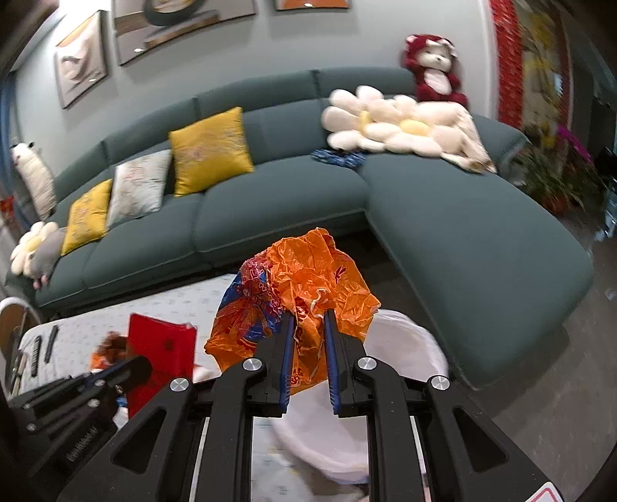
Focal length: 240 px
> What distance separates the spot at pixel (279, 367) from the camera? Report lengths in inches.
3.2
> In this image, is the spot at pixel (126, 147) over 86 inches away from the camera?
No
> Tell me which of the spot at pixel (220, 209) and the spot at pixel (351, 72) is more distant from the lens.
spot at pixel (351, 72)
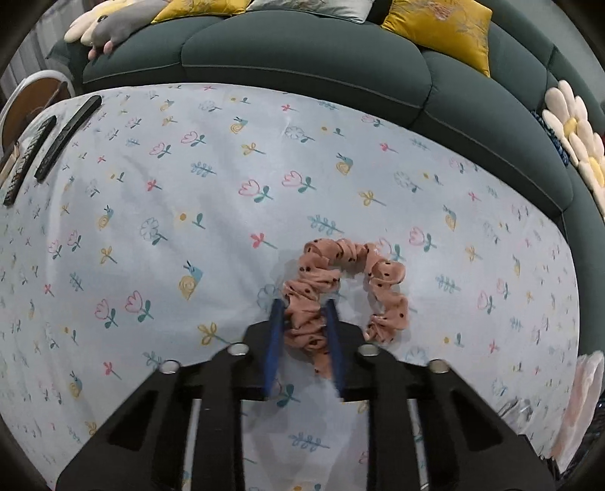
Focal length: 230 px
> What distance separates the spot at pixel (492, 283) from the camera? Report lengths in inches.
5.8
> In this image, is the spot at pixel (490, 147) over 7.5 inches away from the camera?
Yes
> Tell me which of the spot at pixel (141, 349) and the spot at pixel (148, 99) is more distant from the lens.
spot at pixel (148, 99)
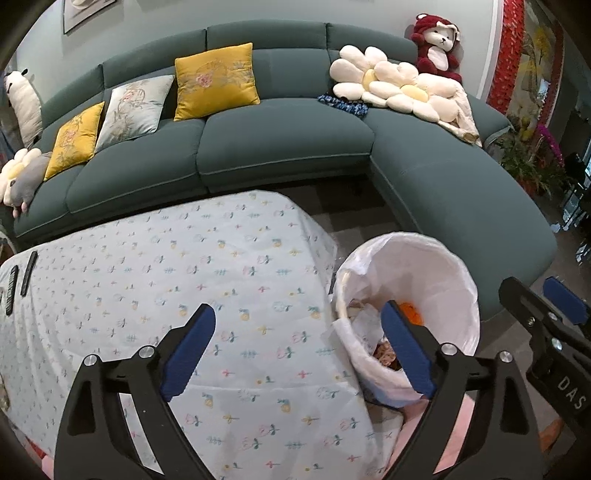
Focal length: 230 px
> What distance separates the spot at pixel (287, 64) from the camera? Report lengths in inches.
39.3
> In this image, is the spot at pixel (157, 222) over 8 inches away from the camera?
Yes
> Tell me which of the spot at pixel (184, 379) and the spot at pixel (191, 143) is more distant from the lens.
spot at pixel (191, 143)
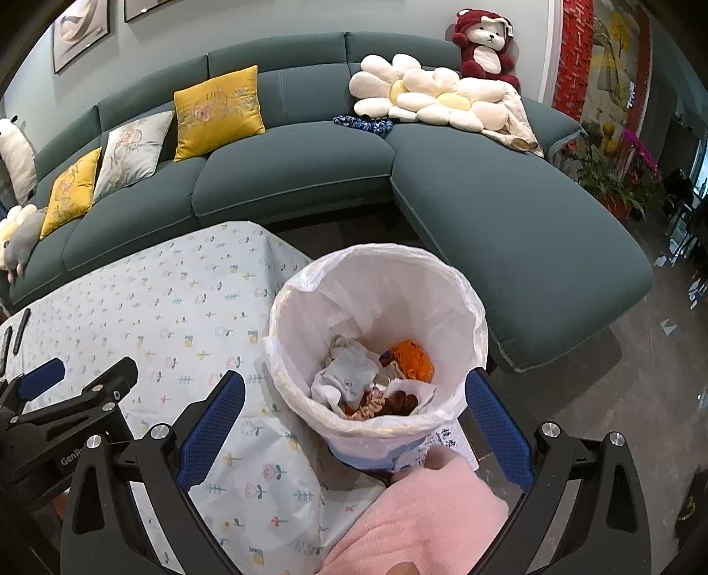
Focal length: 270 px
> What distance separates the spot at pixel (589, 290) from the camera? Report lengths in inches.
17.4
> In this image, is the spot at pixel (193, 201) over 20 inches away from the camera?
Yes
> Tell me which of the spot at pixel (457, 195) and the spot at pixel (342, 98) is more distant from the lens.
spot at pixel (342, 98)
